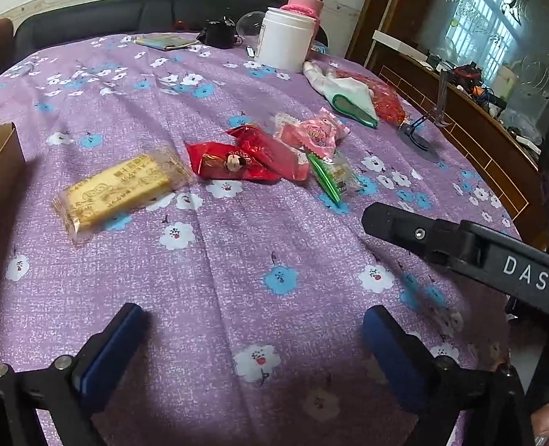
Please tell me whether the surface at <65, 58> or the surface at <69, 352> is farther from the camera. I think the surface at <65, 58>.
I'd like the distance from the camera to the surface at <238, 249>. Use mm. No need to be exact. Estimated at 144 millimetres.
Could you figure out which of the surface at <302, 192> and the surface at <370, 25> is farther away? The surface at <370, 25>, I'd say.
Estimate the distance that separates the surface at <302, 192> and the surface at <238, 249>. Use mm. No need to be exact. Close to 68 millimetres.
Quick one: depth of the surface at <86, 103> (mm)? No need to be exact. Its depth is about 199 millimetres.
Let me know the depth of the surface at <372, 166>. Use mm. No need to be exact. It's about 243 millimetres away.
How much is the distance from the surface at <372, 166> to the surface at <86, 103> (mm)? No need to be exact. Just about 303 millimetres.
